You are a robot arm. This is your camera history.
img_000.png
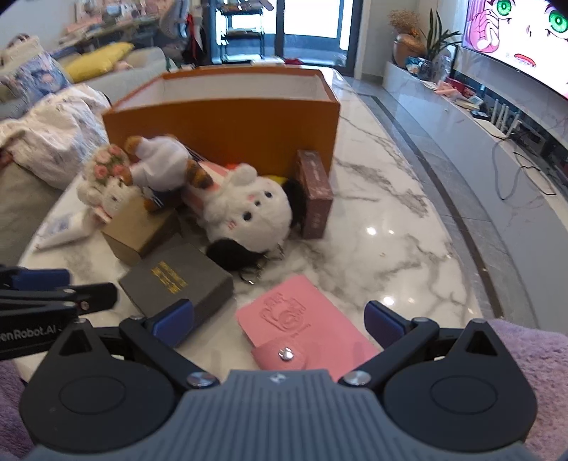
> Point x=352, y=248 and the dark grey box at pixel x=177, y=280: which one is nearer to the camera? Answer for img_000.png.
The dark grey box at pixel x=177, y=280
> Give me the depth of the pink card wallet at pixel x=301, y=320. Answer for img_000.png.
Approximately 0.199 m
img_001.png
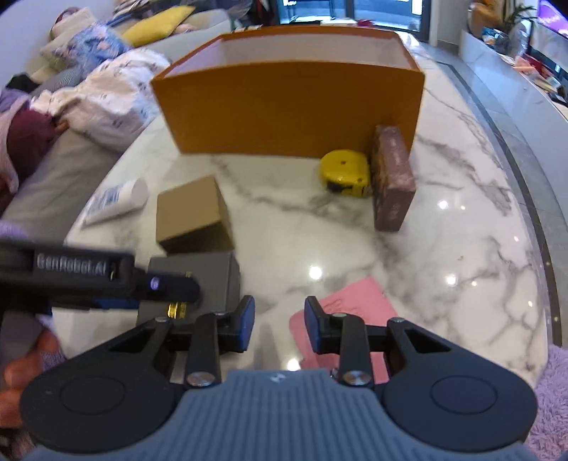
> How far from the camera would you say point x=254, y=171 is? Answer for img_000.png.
Approximately 0.235 m
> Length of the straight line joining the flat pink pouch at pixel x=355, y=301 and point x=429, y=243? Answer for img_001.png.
Approximately 0.101 m
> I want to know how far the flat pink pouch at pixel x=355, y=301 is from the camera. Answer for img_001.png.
Approximately 0.177 m
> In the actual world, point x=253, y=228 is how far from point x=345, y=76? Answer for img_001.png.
Approximately 0.168 m
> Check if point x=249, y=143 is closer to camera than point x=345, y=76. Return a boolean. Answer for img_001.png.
False
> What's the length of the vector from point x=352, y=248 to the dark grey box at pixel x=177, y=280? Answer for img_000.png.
Approximately 0.177 m
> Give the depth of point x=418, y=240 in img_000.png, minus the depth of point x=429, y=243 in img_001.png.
0.070 m
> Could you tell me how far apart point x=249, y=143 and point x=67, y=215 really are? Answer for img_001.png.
Approximately 0.651 m
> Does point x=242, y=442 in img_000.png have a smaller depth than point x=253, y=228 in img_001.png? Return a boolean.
True
